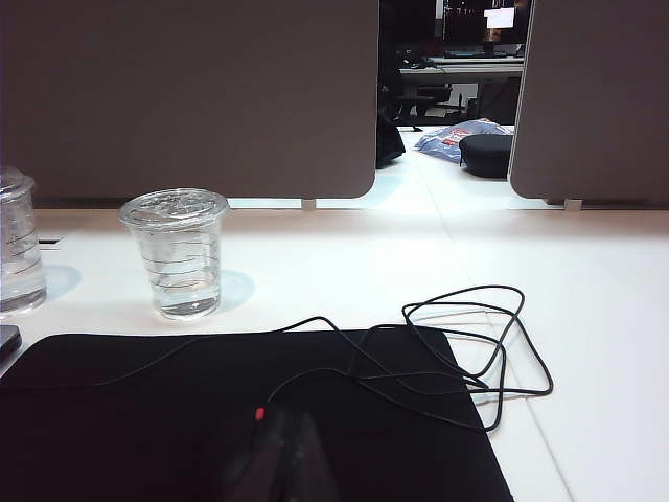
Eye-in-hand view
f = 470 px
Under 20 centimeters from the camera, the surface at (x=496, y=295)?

no

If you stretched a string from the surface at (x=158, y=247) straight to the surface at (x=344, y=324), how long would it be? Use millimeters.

180 millimeters

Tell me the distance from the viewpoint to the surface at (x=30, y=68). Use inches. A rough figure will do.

25 inches

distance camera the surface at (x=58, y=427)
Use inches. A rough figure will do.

13 inches

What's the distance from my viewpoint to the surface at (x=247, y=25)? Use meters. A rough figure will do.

0.62 meters

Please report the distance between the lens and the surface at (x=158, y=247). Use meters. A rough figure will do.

0.41 meters

